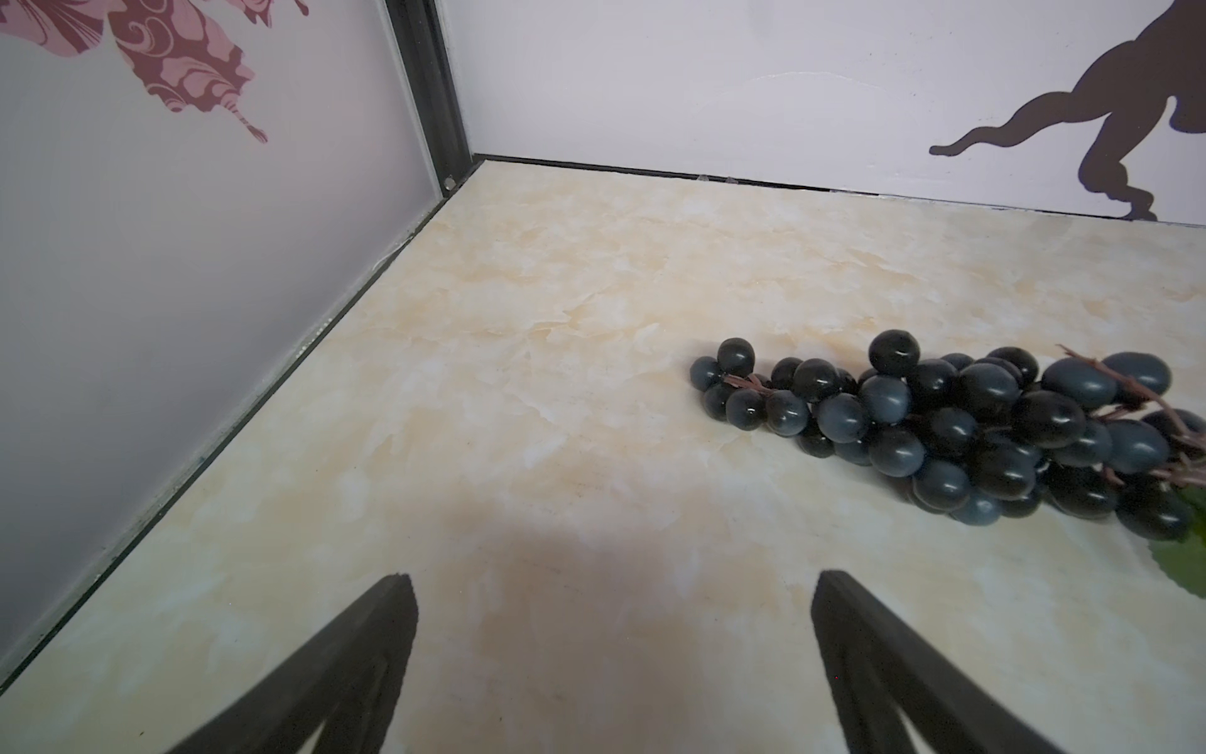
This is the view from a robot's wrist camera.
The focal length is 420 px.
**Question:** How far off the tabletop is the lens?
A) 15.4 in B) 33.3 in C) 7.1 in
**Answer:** C)

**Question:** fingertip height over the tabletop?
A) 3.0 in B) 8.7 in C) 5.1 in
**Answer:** A)

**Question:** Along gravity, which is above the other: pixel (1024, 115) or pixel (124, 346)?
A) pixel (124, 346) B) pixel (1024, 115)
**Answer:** B)

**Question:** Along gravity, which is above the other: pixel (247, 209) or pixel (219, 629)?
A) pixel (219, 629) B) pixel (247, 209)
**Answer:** B)

